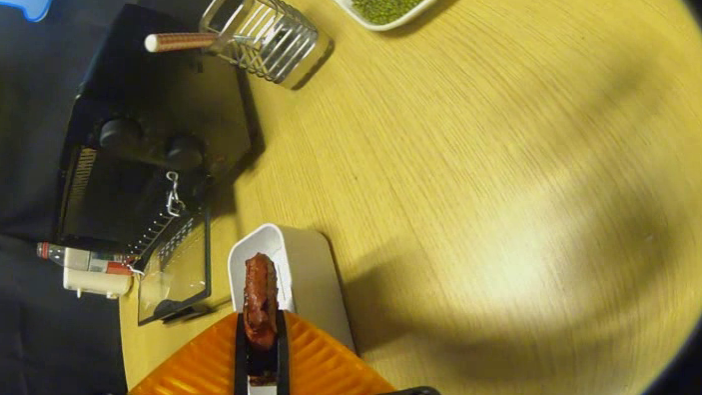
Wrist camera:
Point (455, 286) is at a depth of 6.1 in.
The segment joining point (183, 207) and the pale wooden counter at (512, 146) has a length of 11.8 in.
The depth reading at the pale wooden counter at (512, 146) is 5.9 in.
